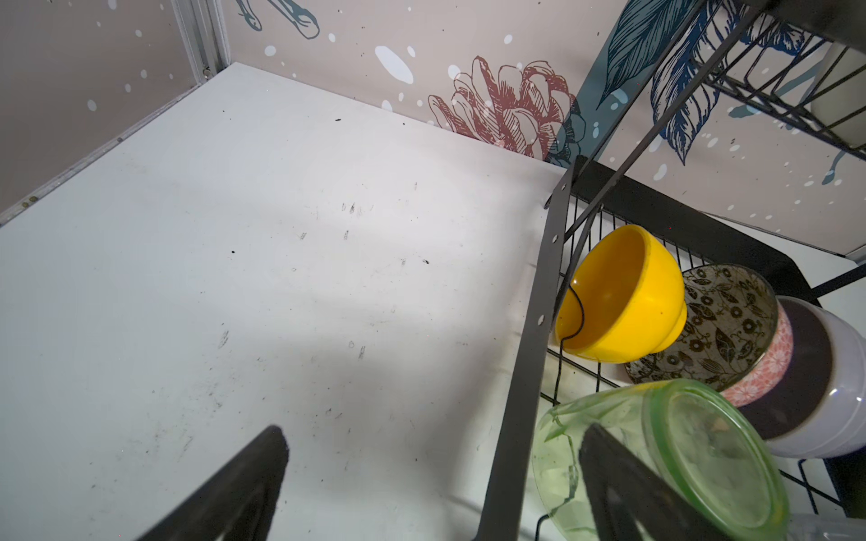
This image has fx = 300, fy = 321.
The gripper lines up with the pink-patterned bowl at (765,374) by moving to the right.
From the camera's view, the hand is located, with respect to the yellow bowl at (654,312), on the left.
